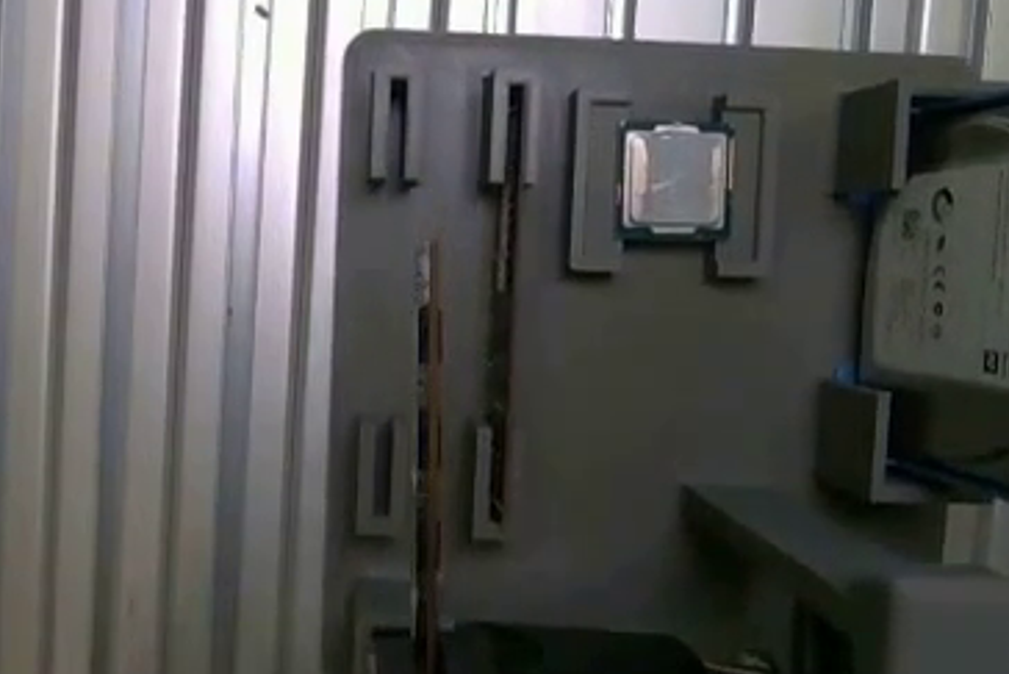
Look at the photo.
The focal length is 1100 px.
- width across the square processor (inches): 1.3
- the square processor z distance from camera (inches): 13.4
